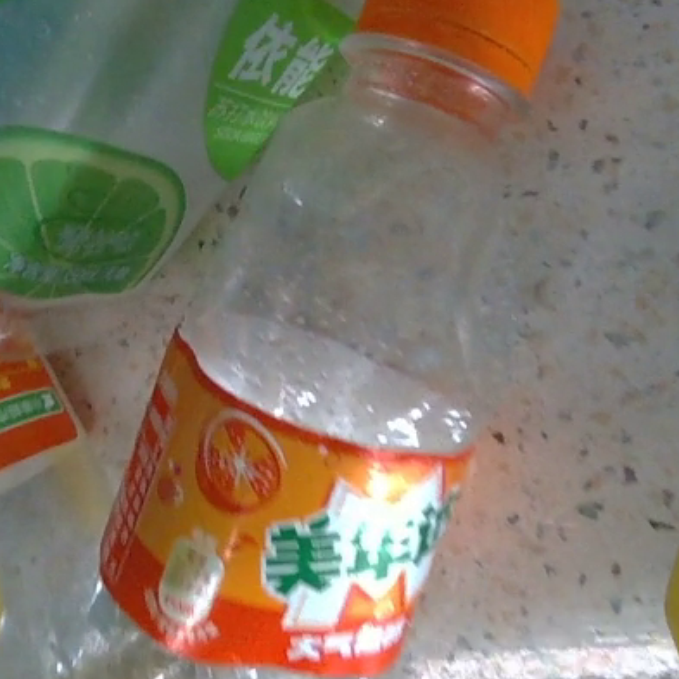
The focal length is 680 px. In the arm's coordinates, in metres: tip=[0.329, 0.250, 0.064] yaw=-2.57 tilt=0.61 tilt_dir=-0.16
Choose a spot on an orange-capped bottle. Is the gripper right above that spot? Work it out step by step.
Orange-capped bottle: pixel (336, 427)
Where the gripper would land: (344, 567)
Error right in the picture ≈ 0.000 m
Error up in the picture ≈ 0.020 m
Picture right, in the arm's axes = (cos(yaw), sin(yaw)) = (cos(-2.57), sin(-2.57)) = (-0.841, -0.541)
Picture up, in the arm's axes = (-sin(yaw), cos(yaw)) = (0.541, -0.841)
Move = error right × picture right + error up × picture up = 0.000 × (-0.841, -0.541) + 0.020 × (0.541, -0.841) = (0.011, -0.017) m
Target = tip + move = (0.329, 0.250) + (0.011, -0.017) = (0.340, 0.233) m
Length of the move = √(0.011² + (-0.017)²) = 0.02025 m
Lined up (within 0.02 m)? 0.02025 ≥ 0.02, so no
